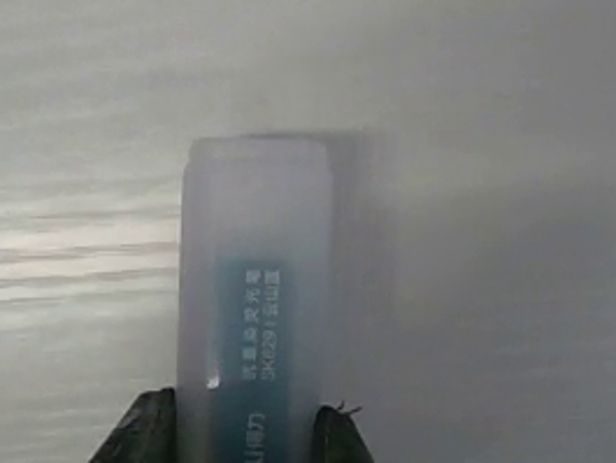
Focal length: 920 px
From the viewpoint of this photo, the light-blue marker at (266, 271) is 14.8 cm away.
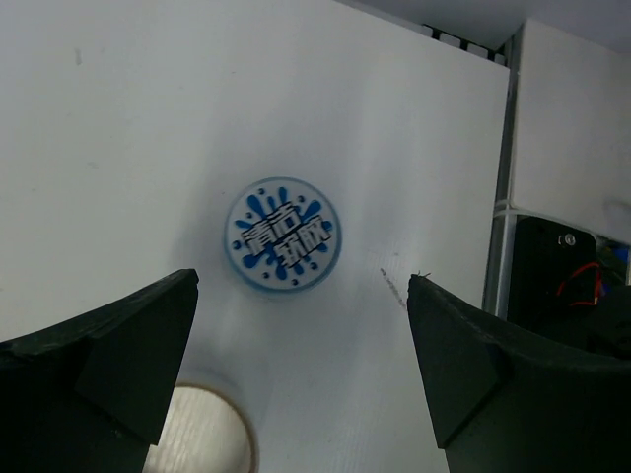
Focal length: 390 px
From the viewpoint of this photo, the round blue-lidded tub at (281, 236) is 20.0 cm away.
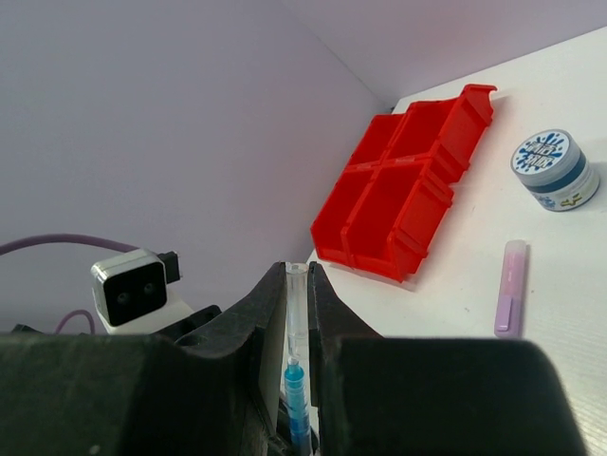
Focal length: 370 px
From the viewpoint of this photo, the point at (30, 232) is 62.4 cm away.
